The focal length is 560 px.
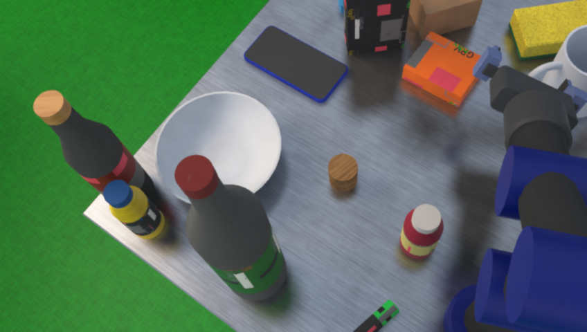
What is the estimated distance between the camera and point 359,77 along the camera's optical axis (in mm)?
796

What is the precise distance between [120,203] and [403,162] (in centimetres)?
35.6

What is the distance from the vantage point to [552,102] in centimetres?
55.6

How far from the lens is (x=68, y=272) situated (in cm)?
154.0

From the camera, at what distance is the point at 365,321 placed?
2.113 feet

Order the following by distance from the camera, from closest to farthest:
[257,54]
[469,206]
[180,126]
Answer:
[469,206] → [180,126] → [257,54]

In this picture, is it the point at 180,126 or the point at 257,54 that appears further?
the point at 257,54

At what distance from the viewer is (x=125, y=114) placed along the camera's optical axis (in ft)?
5.684

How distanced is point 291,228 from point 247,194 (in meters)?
0.207

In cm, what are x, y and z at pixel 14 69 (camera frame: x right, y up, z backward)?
(-91.0, 31.6, -184.4)

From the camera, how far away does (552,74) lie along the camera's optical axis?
0.714m

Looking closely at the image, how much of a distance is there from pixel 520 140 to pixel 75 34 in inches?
66.68

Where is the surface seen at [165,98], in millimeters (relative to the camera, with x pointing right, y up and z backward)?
(-396, 208, -1743)

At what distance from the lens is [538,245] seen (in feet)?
1.129

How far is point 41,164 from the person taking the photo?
1687 mm

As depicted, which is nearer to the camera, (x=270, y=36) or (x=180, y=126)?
(x=180, y=126)

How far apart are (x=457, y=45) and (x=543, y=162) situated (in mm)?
339

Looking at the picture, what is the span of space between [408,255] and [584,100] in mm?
265

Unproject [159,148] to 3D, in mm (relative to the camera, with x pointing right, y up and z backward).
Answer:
(-174, 23, -732)

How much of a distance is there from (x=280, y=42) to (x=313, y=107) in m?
0.118

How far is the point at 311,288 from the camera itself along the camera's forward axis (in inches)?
26.82

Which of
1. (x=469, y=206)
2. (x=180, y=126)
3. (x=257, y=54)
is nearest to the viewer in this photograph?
(x=469, y=206)

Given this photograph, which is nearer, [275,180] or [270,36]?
[275,180]
